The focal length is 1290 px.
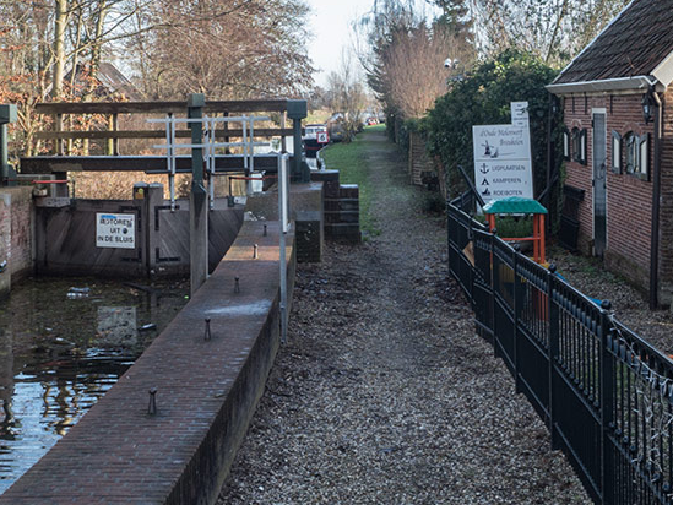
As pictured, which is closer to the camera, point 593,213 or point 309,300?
point 309,300

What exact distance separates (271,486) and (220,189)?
2714cm

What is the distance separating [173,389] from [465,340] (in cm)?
611

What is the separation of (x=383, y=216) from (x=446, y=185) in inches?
77.4

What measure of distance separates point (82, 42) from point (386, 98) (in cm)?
4634

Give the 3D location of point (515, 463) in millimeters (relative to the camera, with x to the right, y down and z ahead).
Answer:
(1299, 1544, 9501)

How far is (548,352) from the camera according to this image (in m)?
9.79

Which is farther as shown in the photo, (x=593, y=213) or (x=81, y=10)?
(x=81, y=10)

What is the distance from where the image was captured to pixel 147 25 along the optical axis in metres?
32.2

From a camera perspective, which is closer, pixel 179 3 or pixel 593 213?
pixel 593 213

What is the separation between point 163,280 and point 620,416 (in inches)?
620

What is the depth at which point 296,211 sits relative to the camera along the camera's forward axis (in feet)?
71.8

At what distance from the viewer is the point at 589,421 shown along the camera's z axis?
811cm

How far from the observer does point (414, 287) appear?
19.4 m

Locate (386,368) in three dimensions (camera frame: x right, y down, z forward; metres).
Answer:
(0.51, 1.19, 13.24)

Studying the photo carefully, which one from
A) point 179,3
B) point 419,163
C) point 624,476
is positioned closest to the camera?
point 624,476

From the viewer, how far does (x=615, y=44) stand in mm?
21418

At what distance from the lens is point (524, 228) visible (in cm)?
2386

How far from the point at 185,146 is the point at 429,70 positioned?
40.5 metres

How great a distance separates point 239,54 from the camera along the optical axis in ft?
149

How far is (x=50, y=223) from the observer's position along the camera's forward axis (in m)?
23.1

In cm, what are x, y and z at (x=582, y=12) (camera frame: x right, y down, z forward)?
(633, -619, 3398)

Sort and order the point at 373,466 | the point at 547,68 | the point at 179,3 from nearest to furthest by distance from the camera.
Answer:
the point at 373,466 < the point at 547,68 < the point at 179,3
